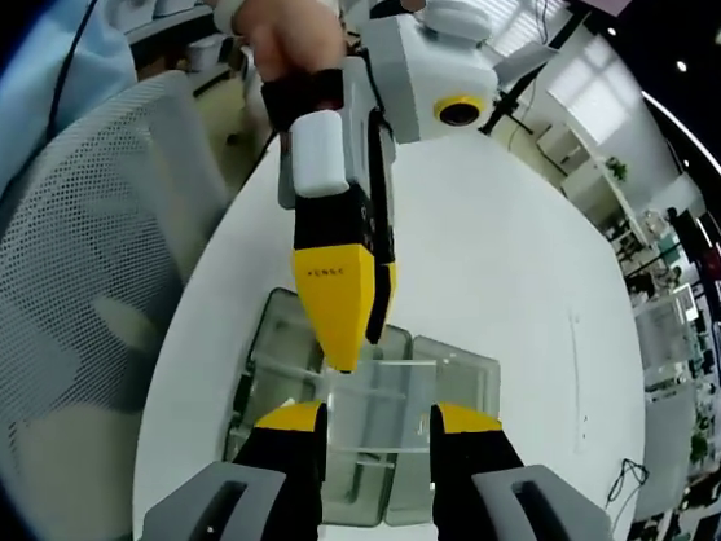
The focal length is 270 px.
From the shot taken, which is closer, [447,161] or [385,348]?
[385,348]

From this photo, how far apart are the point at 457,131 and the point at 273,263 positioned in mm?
192

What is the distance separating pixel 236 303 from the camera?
220 millimetres

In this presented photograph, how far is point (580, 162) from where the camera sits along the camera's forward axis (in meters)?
3.12

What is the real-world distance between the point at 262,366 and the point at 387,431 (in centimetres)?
11.3

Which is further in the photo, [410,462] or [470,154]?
[470,154]

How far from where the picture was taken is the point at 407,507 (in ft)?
0.50

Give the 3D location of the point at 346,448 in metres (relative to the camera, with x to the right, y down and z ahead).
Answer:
(-0.014, 0.146, 0.191)

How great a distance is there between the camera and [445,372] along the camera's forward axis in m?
0.23

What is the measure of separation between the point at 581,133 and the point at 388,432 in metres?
5.40

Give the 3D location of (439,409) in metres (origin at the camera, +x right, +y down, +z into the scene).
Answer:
(0.031, 0.056, 0.096)

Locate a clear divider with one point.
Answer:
[378, 394]

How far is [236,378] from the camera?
19.1 cm

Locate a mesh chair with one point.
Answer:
(80, 264)

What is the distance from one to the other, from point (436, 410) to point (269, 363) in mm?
151

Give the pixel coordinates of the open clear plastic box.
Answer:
(268, 355)

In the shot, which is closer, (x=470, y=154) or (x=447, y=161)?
(x=447, y=161)

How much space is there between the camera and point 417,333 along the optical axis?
269mm

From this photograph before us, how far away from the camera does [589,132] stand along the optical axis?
3017mm

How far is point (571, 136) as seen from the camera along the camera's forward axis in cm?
295.8
